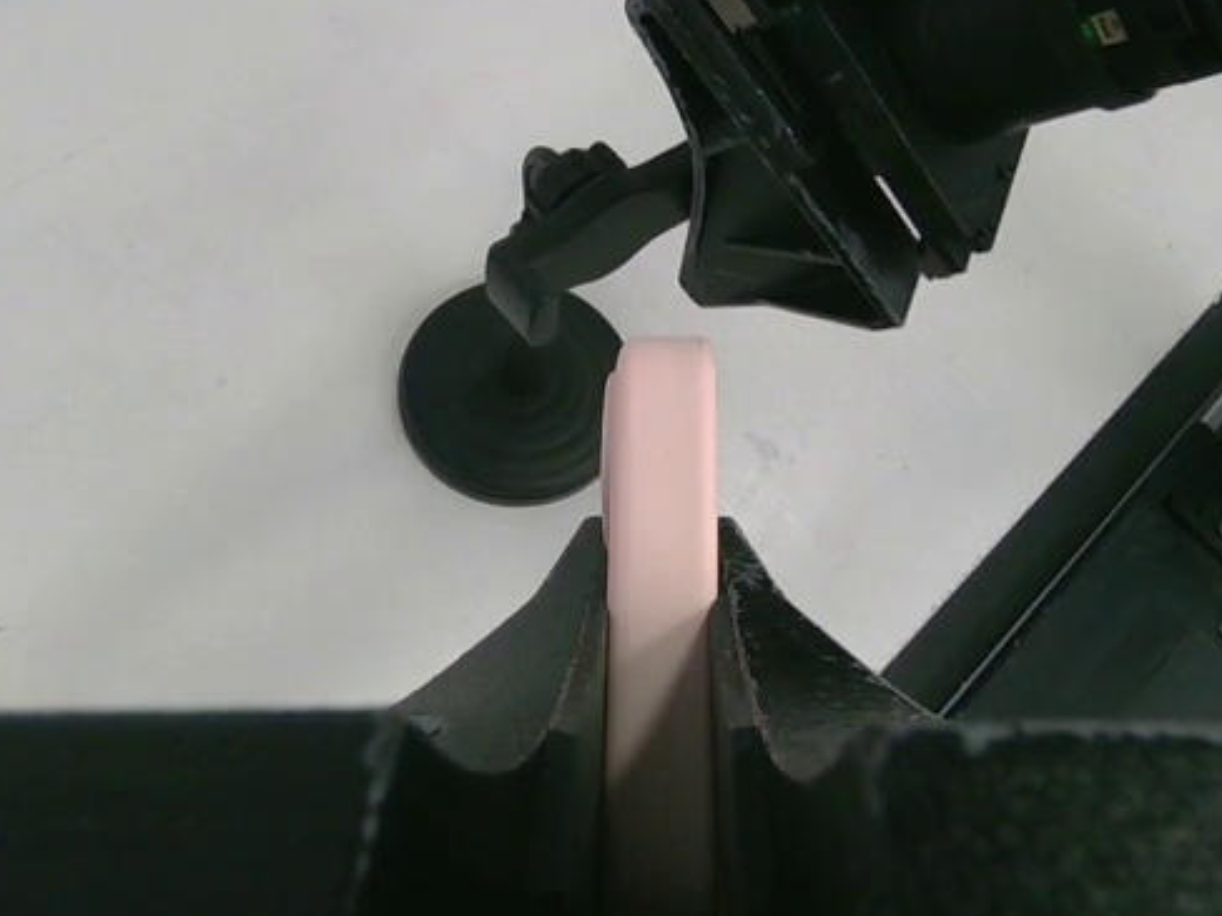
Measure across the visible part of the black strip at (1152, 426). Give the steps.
Real size ~ 3.6 cm
Edges: (1125, 402), (1173, 445)
Size in pixels = sqrt((1173 - 1125)**2 + (445 - 402)**2) = 64 px
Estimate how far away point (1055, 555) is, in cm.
51.1
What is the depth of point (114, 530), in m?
0.417
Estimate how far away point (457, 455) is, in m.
0.449
